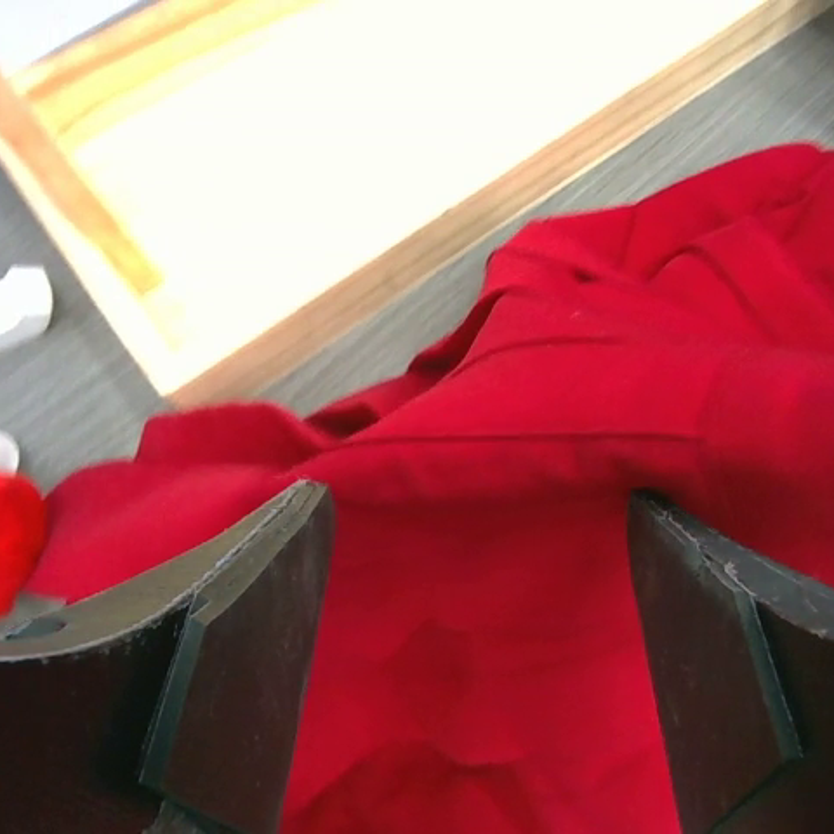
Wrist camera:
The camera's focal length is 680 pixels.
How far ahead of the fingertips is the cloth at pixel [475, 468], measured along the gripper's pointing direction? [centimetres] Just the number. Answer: 0.5
